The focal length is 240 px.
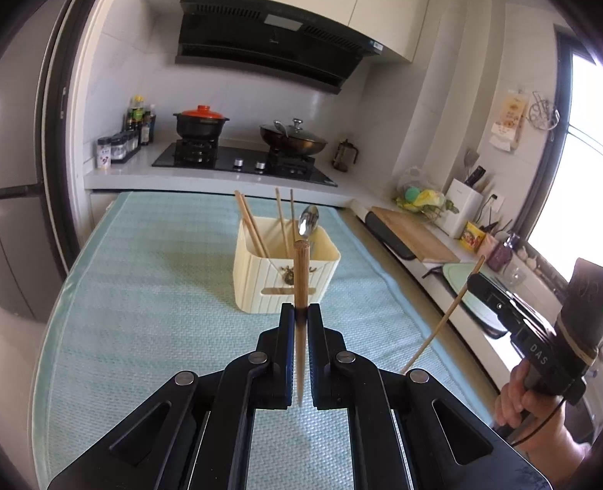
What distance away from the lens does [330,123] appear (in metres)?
1.272

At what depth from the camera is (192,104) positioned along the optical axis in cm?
97.6

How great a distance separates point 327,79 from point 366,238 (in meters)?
0.889

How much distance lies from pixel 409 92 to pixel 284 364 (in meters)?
1.214

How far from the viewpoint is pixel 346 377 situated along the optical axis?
71mm

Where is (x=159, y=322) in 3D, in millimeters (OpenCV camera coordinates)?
(-228, 123, 317)

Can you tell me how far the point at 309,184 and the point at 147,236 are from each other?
0.625 m

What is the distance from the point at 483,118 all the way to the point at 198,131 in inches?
50.96

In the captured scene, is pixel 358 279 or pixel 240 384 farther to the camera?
pixel 358 279

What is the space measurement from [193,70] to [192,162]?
589mm

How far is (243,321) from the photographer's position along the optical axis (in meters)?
0.380

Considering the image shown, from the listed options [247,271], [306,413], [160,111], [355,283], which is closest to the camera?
[306,413]

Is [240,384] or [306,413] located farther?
[306,413]

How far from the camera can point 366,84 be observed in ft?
3.779

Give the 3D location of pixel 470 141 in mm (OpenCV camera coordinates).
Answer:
(798, -492, 837)

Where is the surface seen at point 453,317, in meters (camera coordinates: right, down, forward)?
(0.380, 0.177, 0.484)

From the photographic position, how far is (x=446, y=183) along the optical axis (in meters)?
0.934

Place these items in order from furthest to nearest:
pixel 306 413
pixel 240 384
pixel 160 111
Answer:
pixel 160 111 → pixel 306 413 → pixel 240 384

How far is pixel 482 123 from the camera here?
2.592 feet

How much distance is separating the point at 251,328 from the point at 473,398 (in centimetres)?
48.3

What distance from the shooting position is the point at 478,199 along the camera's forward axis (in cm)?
84.0

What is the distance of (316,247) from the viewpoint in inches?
17.78

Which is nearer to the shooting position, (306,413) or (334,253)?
(306,413)
